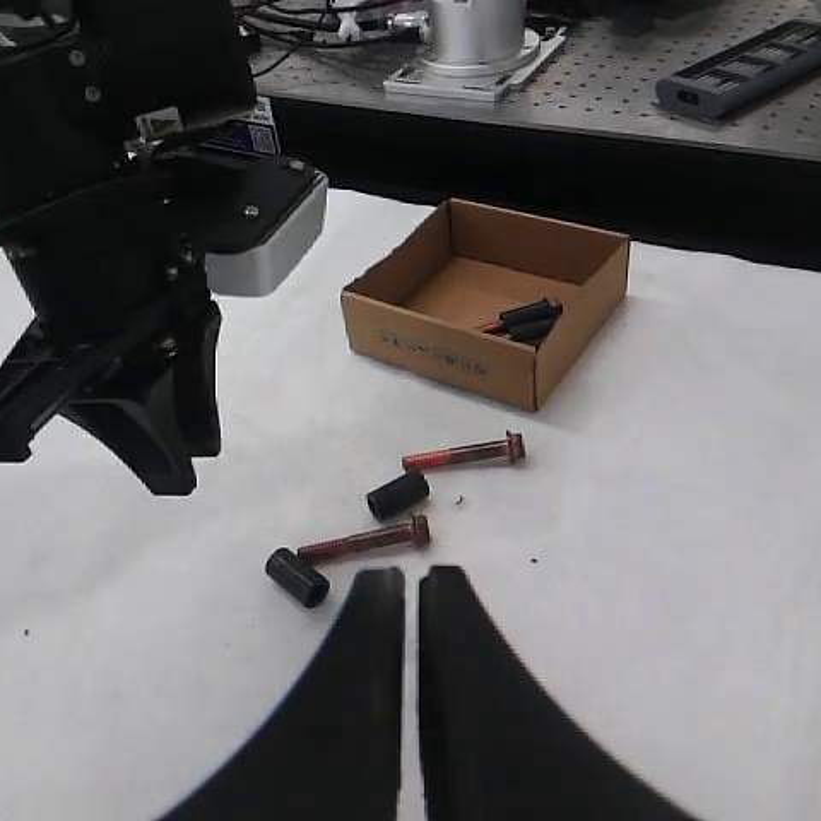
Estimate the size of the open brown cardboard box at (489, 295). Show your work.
Physical size ≈ 16.3 cm
Edges: (381, 260), (599, 331)
Size in pixels = √((599 − 381)² + (331 − 260)²) = 229 px
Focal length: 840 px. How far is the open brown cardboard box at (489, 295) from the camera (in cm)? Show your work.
Depth = focal length × physical size ÷ size in pixels = 840 × 16.3 ÷ 229 = 59.8 cm
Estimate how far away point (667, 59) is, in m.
0.810
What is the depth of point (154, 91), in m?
0.289
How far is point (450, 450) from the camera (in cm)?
50.6
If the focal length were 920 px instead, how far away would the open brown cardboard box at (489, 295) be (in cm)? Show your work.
Depth = focal length × physical size ÷ size in pixels = 920 × 16.3 ÷ 229 = 65.5 cm
